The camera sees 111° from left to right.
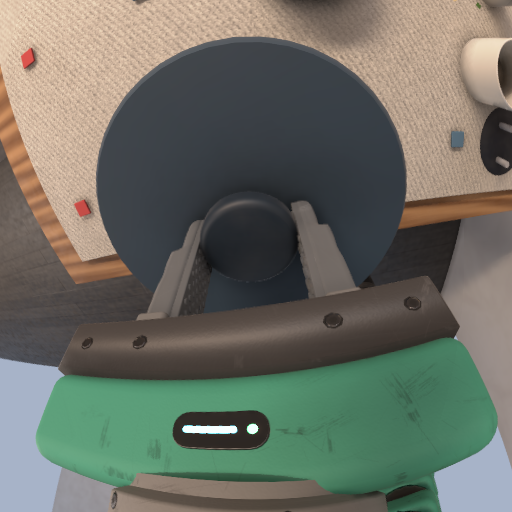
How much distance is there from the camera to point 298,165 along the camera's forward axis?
13.1 centimetres

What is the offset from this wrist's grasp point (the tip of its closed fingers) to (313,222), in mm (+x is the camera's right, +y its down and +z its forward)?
(29, 2, -30)

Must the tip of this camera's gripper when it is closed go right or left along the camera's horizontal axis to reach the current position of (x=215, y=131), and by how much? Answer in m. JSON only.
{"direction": "left", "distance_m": 0.018}

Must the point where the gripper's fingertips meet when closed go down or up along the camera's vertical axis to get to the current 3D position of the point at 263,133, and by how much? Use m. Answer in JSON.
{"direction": "up", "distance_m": 0.043}

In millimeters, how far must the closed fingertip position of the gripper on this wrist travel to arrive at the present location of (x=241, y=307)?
69

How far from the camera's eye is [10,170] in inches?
44.91

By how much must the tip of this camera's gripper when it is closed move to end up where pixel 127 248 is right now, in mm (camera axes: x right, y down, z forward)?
(-82, 13, 9)

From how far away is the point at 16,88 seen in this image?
32.5 cm

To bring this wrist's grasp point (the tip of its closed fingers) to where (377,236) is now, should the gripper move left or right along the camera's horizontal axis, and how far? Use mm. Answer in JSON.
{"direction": "right", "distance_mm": 79}

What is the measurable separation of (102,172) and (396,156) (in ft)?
0.543

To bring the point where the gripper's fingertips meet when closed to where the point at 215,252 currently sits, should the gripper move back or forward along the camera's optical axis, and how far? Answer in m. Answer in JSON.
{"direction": "back", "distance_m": 0.025}

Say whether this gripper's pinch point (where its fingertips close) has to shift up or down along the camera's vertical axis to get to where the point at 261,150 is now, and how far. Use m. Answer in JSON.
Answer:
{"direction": "up", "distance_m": 0.035}

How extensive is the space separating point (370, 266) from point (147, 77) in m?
0.176

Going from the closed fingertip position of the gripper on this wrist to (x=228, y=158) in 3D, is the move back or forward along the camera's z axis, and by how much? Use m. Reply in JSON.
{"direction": "back", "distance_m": 0.023}

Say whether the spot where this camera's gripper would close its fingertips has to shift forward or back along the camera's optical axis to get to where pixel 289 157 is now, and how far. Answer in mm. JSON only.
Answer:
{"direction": "back", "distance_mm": 23}

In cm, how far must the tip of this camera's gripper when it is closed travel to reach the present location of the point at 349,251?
6.5

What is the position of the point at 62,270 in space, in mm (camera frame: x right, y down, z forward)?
(-1457, 109, 1629)

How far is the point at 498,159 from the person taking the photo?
410mm

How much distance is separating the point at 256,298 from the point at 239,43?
0.158m

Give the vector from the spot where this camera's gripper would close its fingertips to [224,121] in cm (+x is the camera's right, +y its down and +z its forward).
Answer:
(-1.3, -4.8, -3.5)
